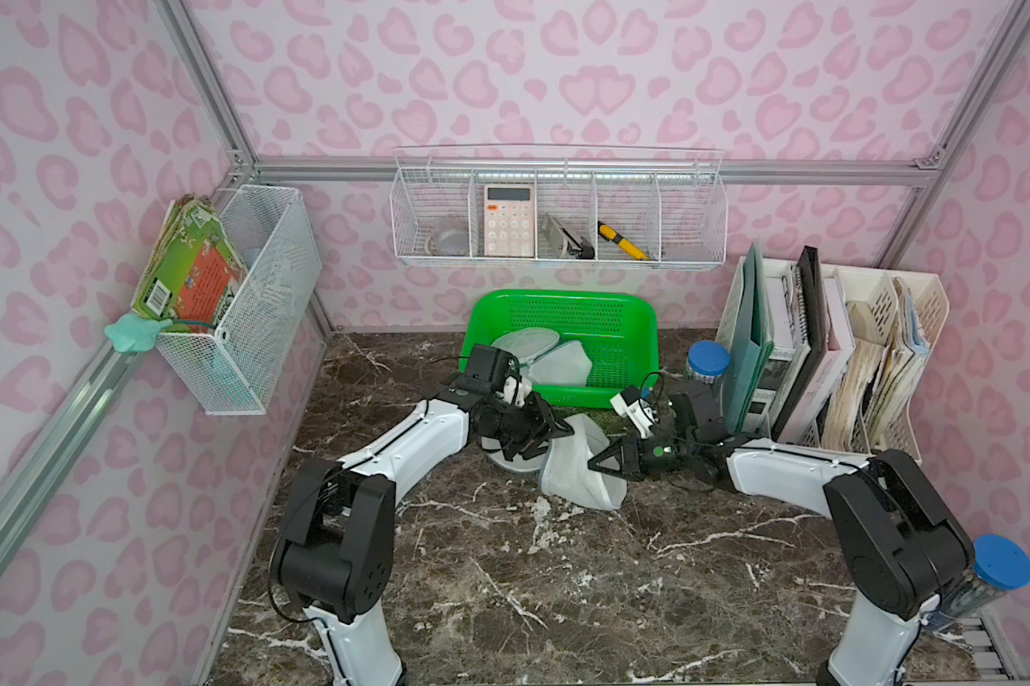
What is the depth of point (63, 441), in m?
0.582
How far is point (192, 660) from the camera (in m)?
0.837
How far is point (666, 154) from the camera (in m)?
0.971
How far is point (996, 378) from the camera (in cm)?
88.8
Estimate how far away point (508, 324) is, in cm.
120.6
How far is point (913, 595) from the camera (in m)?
0.482
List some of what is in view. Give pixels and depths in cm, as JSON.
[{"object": "white calculator", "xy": [509, 225], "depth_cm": 96.9}, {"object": "black binder", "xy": [809, 273], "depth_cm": 87.5}, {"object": "round metal tin", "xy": [451, 243], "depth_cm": 97.4}, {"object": "metal clips in shelf", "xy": [582, 249], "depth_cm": 93.0}, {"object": "green red booklet", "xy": [195, 264], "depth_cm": 74.5}, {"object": "beige papers in organizer", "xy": [878, 373], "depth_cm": 88.7}]
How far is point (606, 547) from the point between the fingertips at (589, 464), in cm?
14.5
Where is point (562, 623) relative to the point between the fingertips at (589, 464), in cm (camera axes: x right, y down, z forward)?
-4.3, 23.3, -5.1
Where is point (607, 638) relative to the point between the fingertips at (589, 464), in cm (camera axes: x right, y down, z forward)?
2.4, 24.9, -6.4
